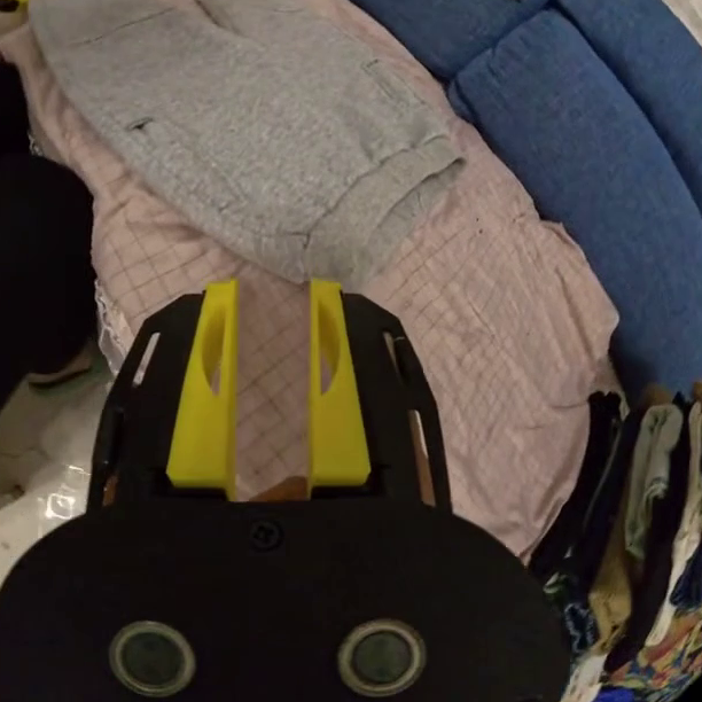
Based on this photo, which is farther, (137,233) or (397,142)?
(397,142)

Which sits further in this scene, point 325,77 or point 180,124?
point 325,77

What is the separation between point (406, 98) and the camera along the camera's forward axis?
1.620ft

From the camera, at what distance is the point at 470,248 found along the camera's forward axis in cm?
56.9

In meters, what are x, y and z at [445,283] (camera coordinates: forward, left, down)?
(0.502, -0.154, -0.102)

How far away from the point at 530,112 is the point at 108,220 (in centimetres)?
92.8

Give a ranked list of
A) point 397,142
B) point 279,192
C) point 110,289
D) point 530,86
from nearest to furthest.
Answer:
point 110,289
point 279,192
point 397,142
point 530,86

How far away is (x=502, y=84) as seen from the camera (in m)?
0.606

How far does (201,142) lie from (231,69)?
17.0 cm

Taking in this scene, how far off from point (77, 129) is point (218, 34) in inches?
11.74

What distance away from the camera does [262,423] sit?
0.321m

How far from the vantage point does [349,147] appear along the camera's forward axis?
0.411 metres

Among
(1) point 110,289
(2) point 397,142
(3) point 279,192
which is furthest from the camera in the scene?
(2) point 397,142

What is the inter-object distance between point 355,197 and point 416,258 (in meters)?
0.135

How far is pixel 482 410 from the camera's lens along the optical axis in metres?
0.492

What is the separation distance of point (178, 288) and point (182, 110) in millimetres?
254

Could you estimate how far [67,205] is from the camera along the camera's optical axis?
0.241 m

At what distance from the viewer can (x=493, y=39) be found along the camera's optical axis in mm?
581

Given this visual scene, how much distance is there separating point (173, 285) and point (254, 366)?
12.0 cm

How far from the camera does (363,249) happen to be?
0.420 metres

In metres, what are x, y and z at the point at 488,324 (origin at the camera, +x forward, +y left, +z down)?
(0.541, -0.239, -0.040)

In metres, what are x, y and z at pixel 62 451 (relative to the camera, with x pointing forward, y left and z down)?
(0.674, 0.809, 0.340)

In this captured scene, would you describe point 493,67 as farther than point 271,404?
Yes
